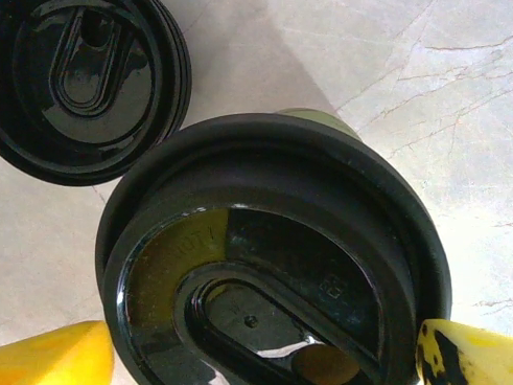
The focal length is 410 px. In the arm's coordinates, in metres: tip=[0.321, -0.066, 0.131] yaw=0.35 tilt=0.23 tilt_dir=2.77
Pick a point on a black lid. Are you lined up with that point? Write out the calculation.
Black lid: pixel (273, 270)
Spot straight below the gripper: (267, 328)
Gap right in the image ≈ 0.002 m
Gap up in the image ≈ 0.017 m
Image right, in the arm's axes = (cos(yaw), sin(yaw)) = (cos(0.35), sin(0.35)) = (0.939, 0.343)
Image up, in the arm's axes = (-sin(yaw), cos(yaw)) = (-0.343, 0.939)
Move = gap right * image right + gap up * image up = 0.002 * (0.939, 0.343) + 0.017 * (-0.343, 0.939) = (-0.004, 0.017) m
New position = tip + move = (0.321, -0.066) + (-0.004, 0.017) = (0.317, -0.049) m
Distance to move = sqrt((-0.004)^2 + 0.017^2) = 0.017 m
Lined up (within 0.02 m)? 0.017 < 0.02, so yes
